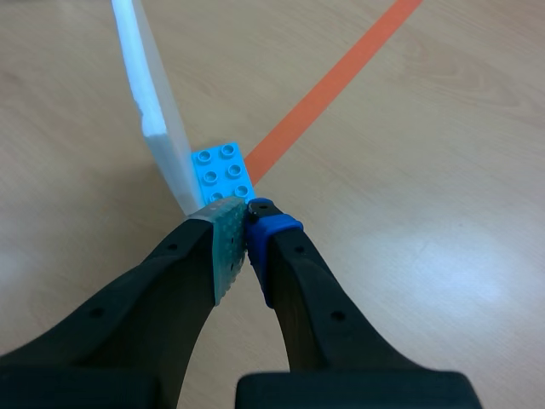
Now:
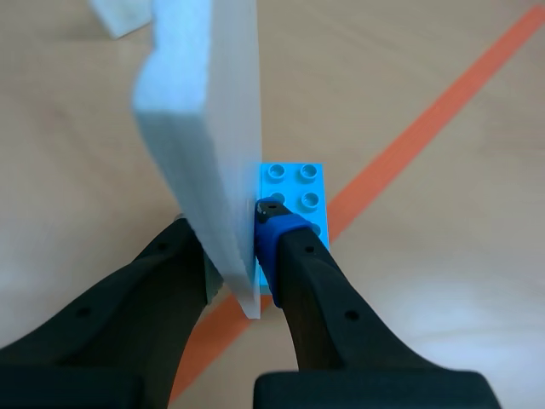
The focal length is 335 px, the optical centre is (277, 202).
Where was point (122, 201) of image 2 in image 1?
[86, 148]
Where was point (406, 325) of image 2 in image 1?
[337, 226]
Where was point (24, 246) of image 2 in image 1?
[3, 195]
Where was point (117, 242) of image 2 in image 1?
[86, 183]
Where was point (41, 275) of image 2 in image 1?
[23, 217]
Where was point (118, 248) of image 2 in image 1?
[88, 188]
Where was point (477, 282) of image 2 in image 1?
[396, 186]
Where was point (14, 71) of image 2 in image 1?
out of view
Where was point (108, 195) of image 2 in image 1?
[73, 144]
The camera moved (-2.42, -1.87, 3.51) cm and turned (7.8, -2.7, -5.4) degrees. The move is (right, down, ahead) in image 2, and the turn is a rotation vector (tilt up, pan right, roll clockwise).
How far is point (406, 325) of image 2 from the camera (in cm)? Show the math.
Same point in image 1: (337, 226)
Lens distortion: small
Corrected for the turn = (337, 226) rotated by (-7.8, 2.7, 5.4) degrees = (350, 280)
Parallax in x = 350 - 406 = -56 px
Pixels from centre = 350 - 277 = 73 px
Depth = (focal length * move right - pixels from centre * move ahead) / parallax = (335 * (-2.42) - 73 * 3.51) / (-56) = (-810.7 - 256.23) / (-56) = -1066.93 / (-56) = 19.1 cm
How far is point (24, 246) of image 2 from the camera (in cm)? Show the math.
Same point in image 1: (3, 195)
Lens distortion: too large to triangulate
Depth: about 21.1 cm
